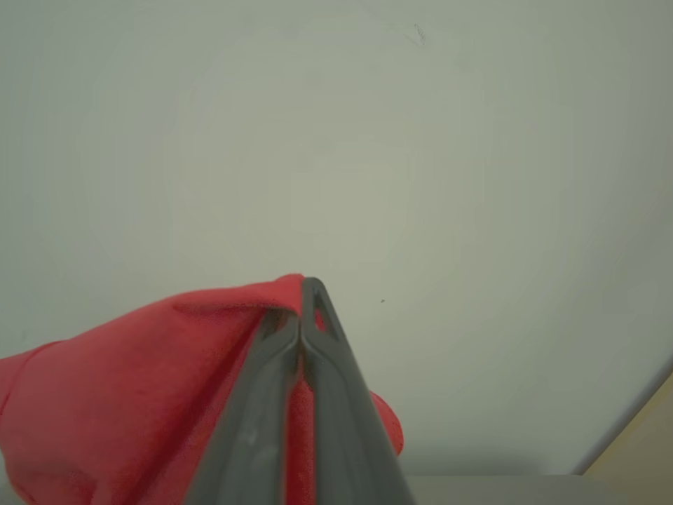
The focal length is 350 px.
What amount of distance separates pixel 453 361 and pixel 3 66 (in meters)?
0.644

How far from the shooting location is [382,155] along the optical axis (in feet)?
1.244

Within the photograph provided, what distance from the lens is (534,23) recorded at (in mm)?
361

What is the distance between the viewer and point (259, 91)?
0.340 meters

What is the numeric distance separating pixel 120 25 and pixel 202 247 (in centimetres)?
22.1

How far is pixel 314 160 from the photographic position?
367mm

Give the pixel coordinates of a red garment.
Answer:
[145, 400]

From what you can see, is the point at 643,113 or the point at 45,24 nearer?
the point at 45,24

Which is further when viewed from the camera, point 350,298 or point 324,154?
point 350,298

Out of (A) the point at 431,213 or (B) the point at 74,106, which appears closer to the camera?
(B) the point at 74,106

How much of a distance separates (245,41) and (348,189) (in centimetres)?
17.3

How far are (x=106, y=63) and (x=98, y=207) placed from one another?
140mm

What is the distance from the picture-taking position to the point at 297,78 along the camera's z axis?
0.345 meters

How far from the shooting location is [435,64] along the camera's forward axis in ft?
1.186

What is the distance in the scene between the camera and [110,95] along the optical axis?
0.316 meters

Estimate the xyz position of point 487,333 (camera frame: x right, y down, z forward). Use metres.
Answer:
(0.226, 0.121, 0.514)

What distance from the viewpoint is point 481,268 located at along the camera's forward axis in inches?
18.52

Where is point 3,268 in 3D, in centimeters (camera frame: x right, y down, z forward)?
(-38.6, 1.7, 35.7)
